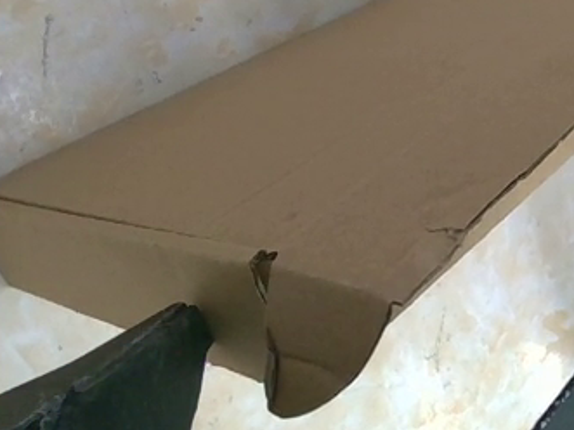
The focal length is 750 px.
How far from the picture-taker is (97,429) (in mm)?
106

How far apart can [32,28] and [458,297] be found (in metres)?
0.231

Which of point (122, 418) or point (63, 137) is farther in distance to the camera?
point (63, 137)

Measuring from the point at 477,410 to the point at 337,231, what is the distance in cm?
28.6

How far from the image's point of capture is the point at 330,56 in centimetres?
25.6

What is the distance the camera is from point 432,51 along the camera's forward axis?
227 millimetres

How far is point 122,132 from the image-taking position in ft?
0.787

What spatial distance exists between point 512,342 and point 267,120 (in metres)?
0.258

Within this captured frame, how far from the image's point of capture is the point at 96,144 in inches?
9.37

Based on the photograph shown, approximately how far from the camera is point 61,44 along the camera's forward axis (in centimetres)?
24.9

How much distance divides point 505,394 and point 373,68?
24.6 cm

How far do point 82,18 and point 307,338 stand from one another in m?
0.164

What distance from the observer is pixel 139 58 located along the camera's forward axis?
0.867 feet

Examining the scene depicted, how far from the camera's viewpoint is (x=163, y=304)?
0.165m

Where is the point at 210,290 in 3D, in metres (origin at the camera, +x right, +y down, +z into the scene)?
(-0.014, 0.014, 0.146)

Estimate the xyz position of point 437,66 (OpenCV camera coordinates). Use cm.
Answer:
(4.3, -4.2, 21.0)

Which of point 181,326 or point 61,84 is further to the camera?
point 61,84

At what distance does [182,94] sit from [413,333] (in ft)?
0.532

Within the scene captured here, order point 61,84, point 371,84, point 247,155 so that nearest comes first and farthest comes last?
point 247,155 → point 371,84 → point 61,84

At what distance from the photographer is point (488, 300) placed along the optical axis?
0.391m

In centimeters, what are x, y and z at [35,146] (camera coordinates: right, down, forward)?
(-7.5, -2.1, 24.4)

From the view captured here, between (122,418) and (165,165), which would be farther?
(165,165)

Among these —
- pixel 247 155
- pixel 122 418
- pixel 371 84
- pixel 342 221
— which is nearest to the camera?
pixel 122 418
